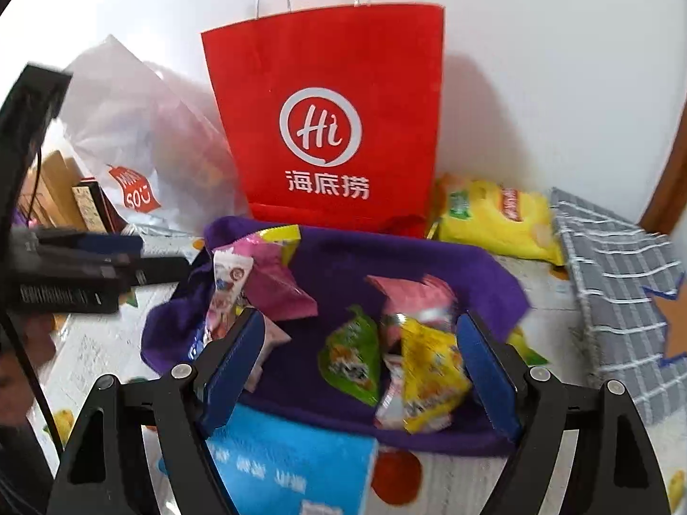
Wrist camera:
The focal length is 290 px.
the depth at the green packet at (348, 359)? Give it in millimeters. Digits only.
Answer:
224
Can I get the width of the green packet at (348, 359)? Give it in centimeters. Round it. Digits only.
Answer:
5
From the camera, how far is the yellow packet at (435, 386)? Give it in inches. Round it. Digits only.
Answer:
7
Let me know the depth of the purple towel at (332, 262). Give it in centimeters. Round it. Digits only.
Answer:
34
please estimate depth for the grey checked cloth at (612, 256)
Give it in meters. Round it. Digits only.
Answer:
0.30
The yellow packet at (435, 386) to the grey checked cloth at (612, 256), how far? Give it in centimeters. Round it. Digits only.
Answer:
34
